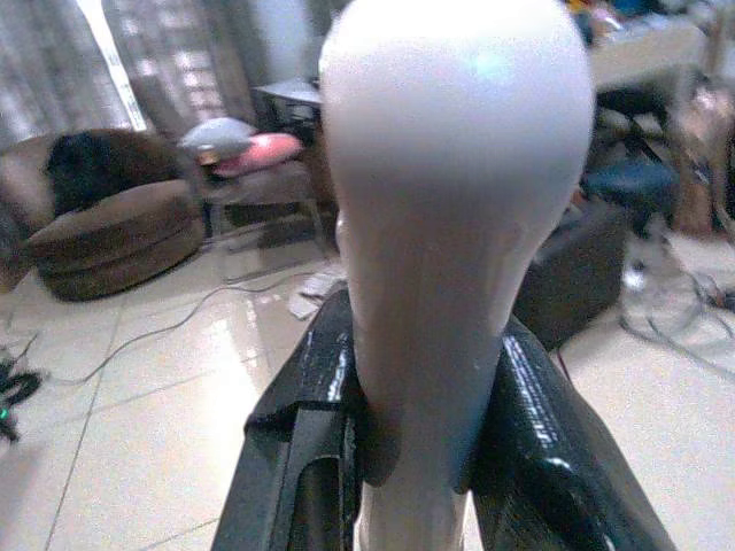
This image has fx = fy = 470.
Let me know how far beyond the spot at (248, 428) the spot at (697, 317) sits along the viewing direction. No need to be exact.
1.10 m
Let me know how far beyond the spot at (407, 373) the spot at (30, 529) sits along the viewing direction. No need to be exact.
0.91 m
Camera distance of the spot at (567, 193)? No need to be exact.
0.07 m
